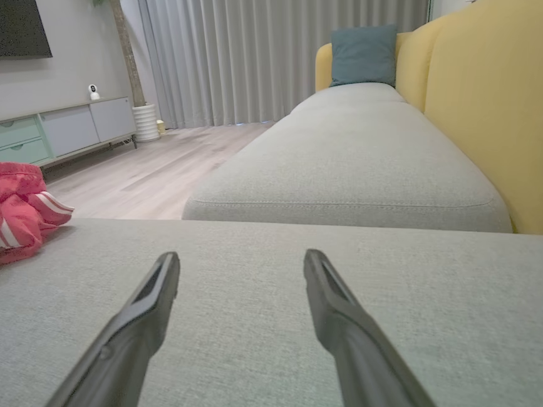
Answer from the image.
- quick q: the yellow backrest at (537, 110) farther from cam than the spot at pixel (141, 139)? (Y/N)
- N
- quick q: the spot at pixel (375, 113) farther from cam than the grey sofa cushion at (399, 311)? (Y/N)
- Y
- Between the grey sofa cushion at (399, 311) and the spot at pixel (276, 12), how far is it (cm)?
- ~370.8cm
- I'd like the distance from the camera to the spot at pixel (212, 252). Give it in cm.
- ~30.4cm
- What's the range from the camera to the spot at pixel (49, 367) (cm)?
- ~17.7cm
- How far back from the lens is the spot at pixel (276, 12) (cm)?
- ~332.8cm
